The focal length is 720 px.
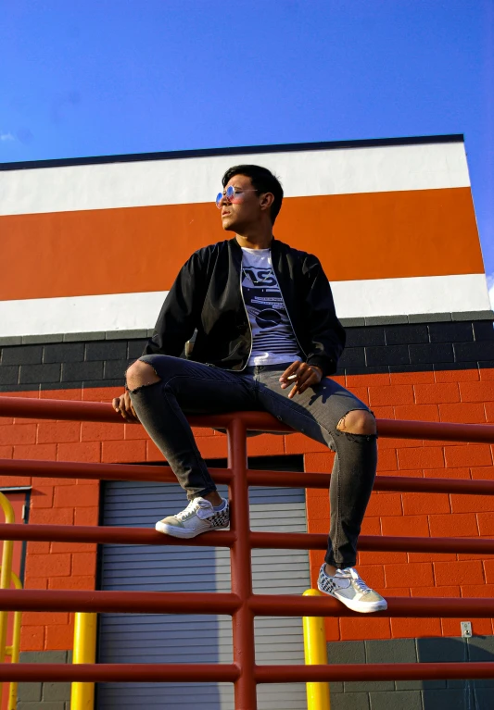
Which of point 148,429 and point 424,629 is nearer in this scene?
point 148,429

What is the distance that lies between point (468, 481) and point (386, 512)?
3.96 meters

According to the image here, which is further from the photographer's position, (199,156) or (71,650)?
(199,156)

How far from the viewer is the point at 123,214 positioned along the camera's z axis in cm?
826

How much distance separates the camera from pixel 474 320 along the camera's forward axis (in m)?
7.60

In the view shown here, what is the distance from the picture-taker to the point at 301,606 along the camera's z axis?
8.66 ft

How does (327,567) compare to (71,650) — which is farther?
(71,650)

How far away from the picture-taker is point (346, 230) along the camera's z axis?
8086 millimetres

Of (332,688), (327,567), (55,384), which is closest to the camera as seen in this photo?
(327,567)

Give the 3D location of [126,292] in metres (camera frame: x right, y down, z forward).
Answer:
(-1.32, -0.69, 7.91)

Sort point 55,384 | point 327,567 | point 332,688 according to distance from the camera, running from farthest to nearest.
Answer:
point 55,384 > point 332,688 > point 327,567

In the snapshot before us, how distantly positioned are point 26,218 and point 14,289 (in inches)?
35.4

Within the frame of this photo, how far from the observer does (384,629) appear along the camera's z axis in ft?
21.2

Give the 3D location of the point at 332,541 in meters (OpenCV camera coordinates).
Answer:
(0.33, 0.71, 2.75)

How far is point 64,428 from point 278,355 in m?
4.69

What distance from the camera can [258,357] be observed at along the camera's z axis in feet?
10.2

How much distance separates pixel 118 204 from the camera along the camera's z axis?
27.3ft

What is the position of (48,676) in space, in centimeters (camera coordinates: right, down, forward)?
(-64, 105, 234)

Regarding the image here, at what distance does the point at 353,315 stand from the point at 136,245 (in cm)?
255

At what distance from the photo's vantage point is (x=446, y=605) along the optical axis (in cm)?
274

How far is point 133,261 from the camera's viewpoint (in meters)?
8.05

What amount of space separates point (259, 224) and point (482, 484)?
1.60 m

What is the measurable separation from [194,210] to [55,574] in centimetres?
418
